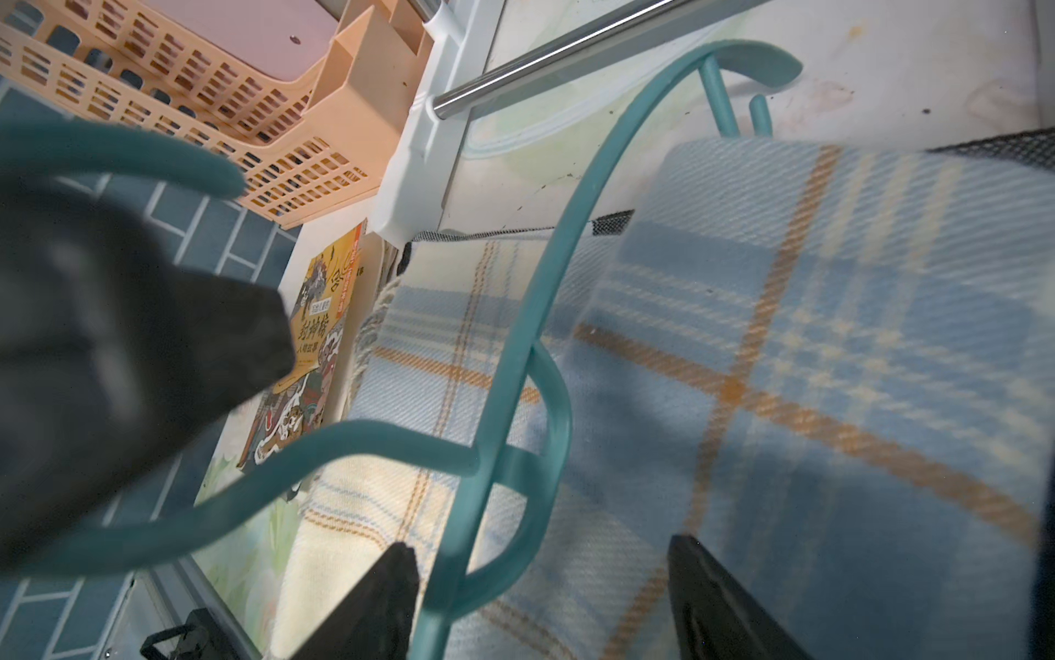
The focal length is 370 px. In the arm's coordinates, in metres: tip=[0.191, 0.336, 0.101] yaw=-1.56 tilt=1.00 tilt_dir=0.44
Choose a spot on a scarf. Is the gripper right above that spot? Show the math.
Scarf: at (798, 344)
Going straight down, the gripper lands at: (535, 554)
Gap right in the picture ≈ 0.069 m
Gap up in the picture ≈ 0.052 m
Picture right, in the arm's axes = (cos(yaw), sin(yaw)) = (cos(-1.56), sin(-1.56)) = (0.011, -1.000)
Picture up, in the arm's axes = (-sin(yaw), cos(yaw)) = (1.000, 0.011)
Move = gap right · picture right + gap up · picture up = 0.069 · (0.011, -1.000) + 0.052 · (1.000, 0.011) = (0.053, -0.068) m
New position = tip + move = (0.191, 0.336) + (0.053, -0.068) = (0.244, 0.268) m
Distance to move = √(0.053² + (-0.068)²) = 0.086 m
Lined up (within 0.02 m)? 0.086 ≥ 0.02, so no
